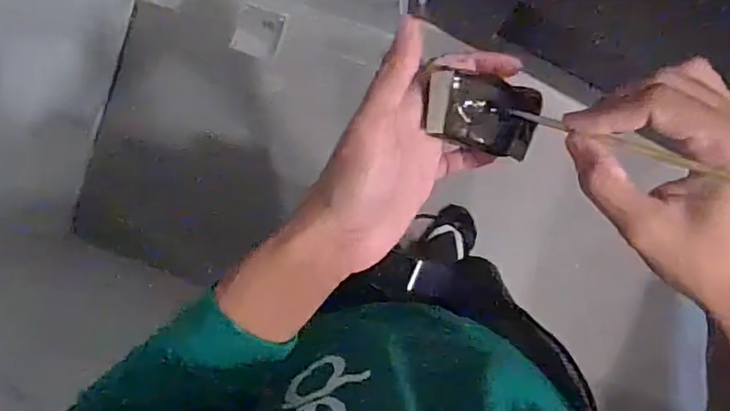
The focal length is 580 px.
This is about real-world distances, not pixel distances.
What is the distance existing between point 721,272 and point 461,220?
1126mm

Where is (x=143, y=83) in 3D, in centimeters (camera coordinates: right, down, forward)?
(-60.3, -33.0, 154.5)

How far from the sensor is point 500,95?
353mm

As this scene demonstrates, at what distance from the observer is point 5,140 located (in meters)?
1.260

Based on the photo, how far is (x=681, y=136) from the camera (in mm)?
279

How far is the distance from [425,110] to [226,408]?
21.7cm

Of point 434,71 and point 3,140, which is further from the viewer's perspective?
point 3,140

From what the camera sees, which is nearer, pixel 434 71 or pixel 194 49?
pixel 434 71

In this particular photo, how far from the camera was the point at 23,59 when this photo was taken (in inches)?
48.79

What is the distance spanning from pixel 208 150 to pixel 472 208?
29.97 inches

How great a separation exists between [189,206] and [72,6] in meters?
0.599

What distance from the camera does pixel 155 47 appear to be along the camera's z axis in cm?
153.5

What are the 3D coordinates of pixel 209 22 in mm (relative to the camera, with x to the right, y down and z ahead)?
(-420, -495, 1540)

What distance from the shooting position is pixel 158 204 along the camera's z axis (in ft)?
5.337

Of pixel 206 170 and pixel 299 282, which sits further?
pixel 206 170

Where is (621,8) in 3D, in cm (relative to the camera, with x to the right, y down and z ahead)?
(48.1, -37.1, 109.8)

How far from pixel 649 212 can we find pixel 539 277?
1.162m

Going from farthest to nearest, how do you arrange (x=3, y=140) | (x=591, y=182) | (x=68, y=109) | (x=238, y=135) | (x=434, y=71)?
(x=238, y=135) → (x=68, y=109) → (x=3, y=140) → (x=434, y=71) → (x=591, y=182)

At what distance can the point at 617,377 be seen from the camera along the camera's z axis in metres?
1.326

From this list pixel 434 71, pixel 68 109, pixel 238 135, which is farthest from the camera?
pixel 238 135

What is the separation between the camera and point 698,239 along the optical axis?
287mm

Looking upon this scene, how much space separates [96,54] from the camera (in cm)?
144.9

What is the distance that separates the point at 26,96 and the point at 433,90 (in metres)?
1.254
